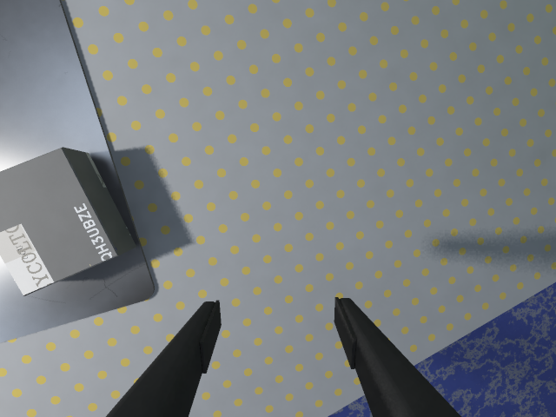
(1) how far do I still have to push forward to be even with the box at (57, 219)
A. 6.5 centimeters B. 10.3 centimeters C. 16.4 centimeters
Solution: A
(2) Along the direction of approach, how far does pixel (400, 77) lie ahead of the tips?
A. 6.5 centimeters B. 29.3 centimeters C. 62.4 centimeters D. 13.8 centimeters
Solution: D
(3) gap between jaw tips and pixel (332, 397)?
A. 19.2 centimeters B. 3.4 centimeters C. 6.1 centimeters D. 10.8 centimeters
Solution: A
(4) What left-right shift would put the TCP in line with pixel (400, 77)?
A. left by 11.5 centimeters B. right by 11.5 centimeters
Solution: B
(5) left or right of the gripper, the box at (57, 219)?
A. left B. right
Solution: A
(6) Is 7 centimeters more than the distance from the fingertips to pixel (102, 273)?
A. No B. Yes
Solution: A
